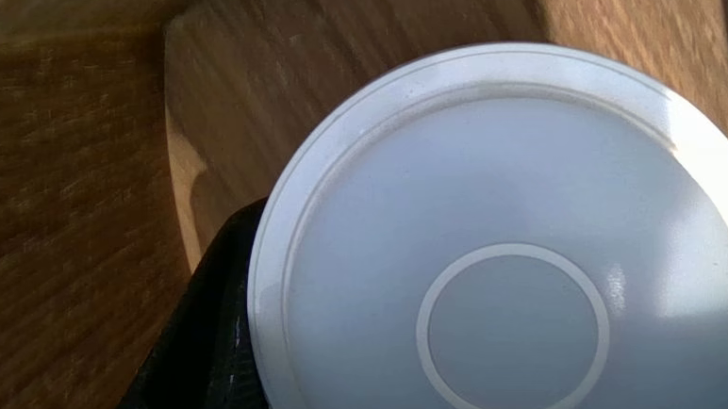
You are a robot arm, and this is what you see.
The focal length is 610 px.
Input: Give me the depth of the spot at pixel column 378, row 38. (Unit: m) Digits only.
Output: 0.131
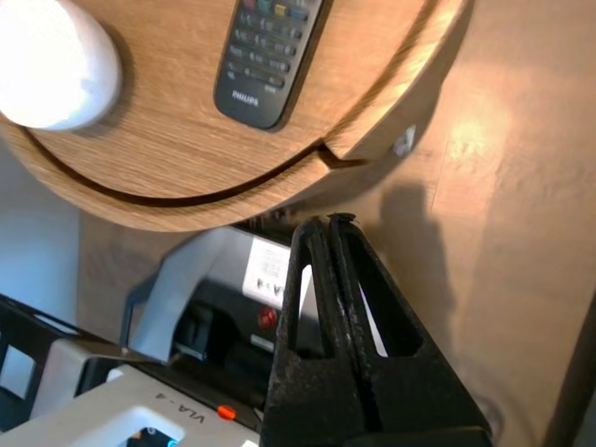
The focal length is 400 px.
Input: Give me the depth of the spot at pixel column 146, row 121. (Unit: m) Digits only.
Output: 0.275
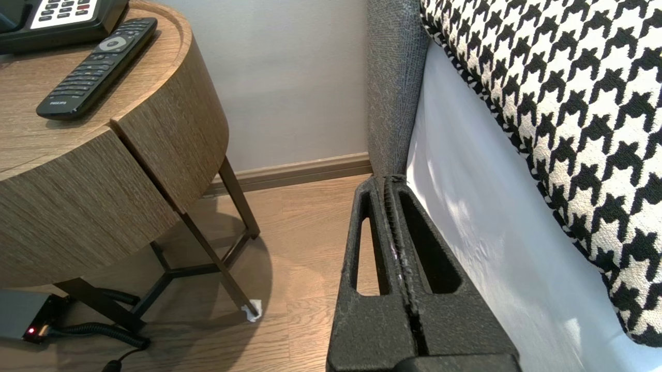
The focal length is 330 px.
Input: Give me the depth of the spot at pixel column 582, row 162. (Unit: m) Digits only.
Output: 0.193
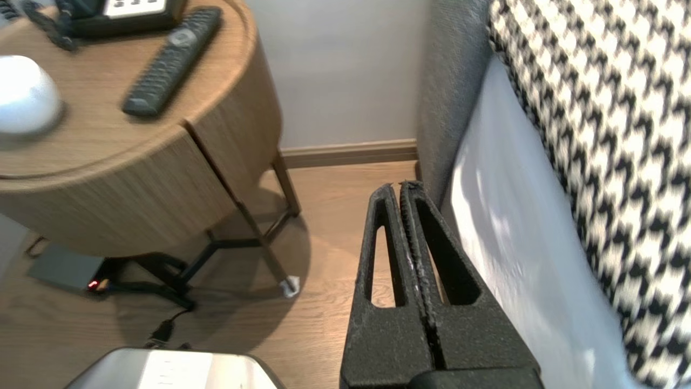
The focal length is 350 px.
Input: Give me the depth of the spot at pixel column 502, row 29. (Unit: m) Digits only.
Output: 0.332
